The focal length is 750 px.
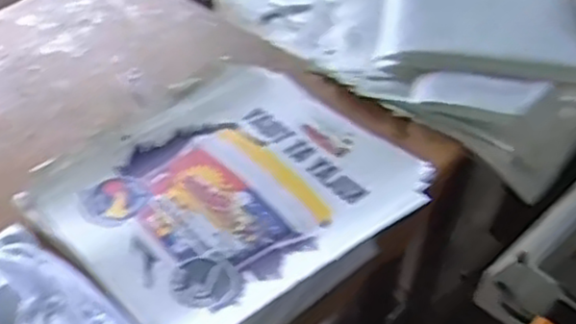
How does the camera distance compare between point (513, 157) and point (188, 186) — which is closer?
point (188, 186)

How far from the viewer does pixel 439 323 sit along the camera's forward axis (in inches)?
59.89

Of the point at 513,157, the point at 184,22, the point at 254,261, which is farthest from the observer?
the point at 184,22

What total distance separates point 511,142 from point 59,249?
63.8 centimetres

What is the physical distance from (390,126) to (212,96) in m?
0.26

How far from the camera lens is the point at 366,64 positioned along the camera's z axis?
113.0 cm

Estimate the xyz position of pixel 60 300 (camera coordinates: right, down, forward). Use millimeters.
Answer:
(-245, 149, 796)

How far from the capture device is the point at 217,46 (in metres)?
1.23

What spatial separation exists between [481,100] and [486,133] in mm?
49

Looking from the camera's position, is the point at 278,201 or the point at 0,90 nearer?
the point at 278,201

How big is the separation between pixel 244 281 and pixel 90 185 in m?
0.24

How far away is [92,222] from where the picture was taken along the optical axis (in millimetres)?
896

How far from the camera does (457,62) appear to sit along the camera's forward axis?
111.0 cm

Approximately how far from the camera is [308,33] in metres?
1.21

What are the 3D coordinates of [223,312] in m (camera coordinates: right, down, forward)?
(-0.070, 0.164, 0.810)

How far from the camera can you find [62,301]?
79.6 centimetres

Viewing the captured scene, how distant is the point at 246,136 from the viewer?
103.9 centimetres

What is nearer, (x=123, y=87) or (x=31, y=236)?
(x=31, y=236)

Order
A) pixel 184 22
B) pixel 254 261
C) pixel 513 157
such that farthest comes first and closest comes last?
pixel 184 22, pixel 513 157, pixel 254 261

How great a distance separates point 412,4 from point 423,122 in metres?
0.44

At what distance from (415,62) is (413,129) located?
0.10 meters

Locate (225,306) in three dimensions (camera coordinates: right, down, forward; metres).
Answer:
(-0.069, 0.159, 0.818)

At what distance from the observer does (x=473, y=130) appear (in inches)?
42.32
